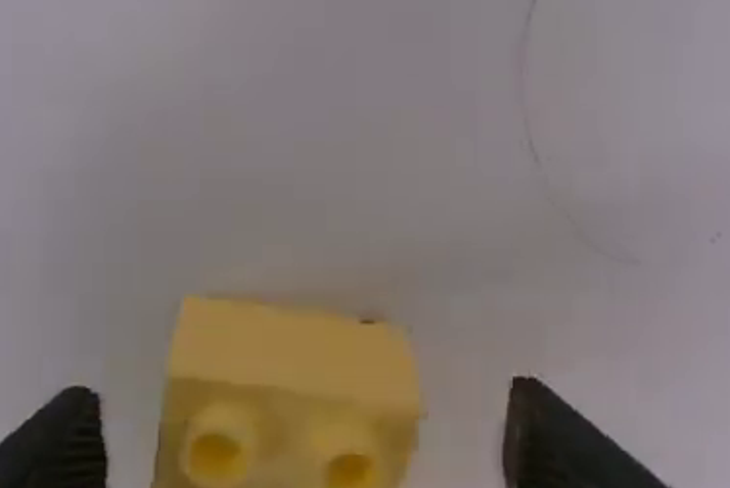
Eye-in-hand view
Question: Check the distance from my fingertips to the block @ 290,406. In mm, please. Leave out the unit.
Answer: 11

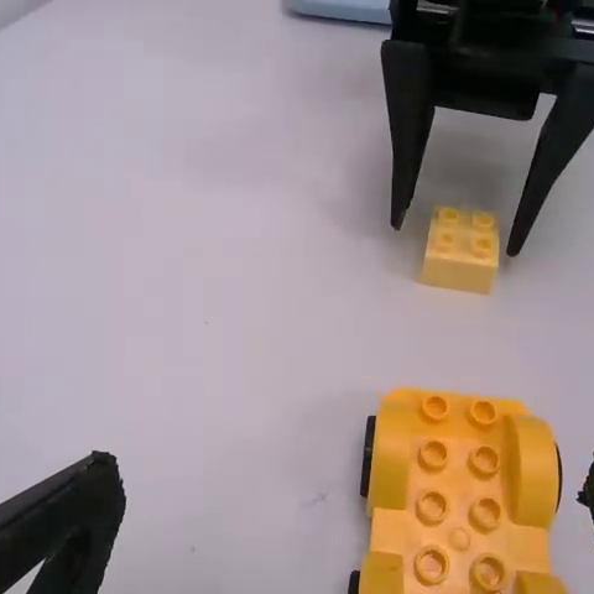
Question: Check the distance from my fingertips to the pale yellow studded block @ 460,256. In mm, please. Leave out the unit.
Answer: 138

